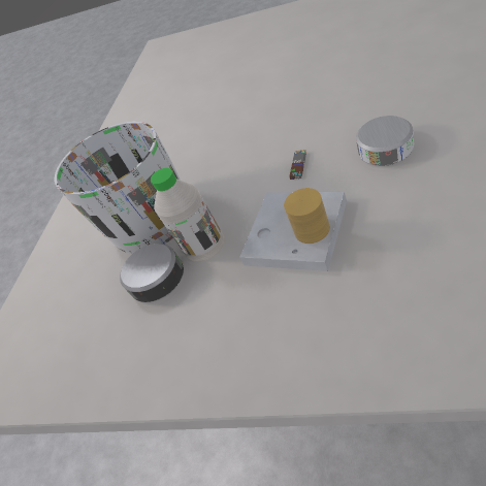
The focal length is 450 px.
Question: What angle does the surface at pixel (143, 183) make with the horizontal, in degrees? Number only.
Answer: 89

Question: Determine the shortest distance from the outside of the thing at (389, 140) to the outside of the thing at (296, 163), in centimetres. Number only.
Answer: 8.8

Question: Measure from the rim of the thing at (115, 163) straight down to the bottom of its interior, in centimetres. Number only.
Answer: 13.4

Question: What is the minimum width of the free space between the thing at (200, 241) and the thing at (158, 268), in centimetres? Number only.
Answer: 1.0

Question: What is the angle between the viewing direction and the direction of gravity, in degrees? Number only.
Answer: 46

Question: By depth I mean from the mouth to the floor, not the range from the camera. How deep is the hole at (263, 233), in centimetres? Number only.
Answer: 0.4

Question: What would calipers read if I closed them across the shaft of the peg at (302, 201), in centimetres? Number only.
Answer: 4.9

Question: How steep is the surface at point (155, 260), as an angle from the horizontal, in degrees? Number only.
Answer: 0

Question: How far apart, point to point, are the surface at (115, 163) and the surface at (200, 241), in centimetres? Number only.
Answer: 23.5

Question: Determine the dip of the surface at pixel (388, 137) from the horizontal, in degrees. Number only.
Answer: 0

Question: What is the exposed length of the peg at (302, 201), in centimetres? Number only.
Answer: 5.4

